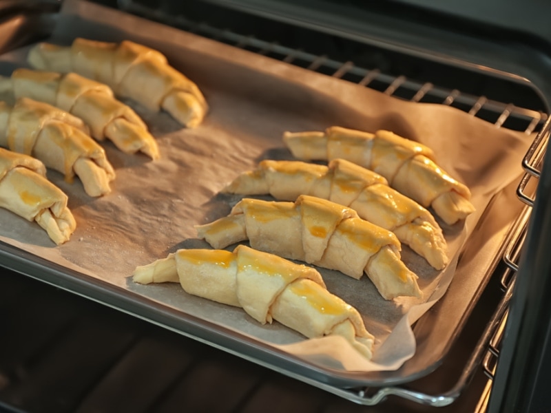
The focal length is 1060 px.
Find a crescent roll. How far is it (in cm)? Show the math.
Pixel: (263, 290)
Endpoints: (137, 268), (372, 336)
Size in the image = √((372 - 137)² + (336 - 268)²) = 245 px
True size ≈ 14.0 cm
Distance = focal length × true size / size in the image = 1060 × 14.0 / 245 = 60.6 cm
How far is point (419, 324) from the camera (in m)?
0.60
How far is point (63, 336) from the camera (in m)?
0.63
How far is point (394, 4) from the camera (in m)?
0.46
